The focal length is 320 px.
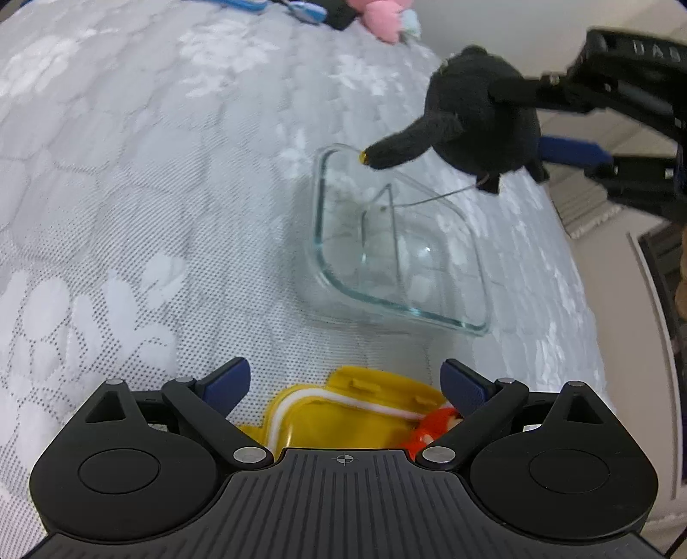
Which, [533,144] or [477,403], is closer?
[477,403]

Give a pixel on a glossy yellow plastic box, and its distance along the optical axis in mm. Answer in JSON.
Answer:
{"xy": [344, 409], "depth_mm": 214}

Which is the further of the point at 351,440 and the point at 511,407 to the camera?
the point at 351,440

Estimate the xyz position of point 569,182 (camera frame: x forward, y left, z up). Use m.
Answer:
(1.446, -1.295, 0.584)

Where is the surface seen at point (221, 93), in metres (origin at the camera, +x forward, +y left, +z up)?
(0.268, 0.125, 0.193)

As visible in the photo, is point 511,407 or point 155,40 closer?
point 511,407

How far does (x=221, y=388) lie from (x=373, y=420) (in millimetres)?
146

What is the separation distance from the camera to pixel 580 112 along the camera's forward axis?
98 millimetres

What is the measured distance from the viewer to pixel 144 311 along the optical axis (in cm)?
16.5

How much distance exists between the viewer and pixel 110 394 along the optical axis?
0.075 m

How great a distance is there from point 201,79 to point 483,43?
119.8cm

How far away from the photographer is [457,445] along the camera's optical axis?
6.4 centimetres

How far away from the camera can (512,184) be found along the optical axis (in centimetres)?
66.9

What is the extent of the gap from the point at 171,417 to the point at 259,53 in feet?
1.409

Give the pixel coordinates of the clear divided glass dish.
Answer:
(399,254)

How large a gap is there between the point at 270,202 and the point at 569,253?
34.87 inches

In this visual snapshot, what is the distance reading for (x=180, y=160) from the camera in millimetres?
217

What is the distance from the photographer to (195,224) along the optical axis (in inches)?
8.15

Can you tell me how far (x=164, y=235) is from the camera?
0.190 m
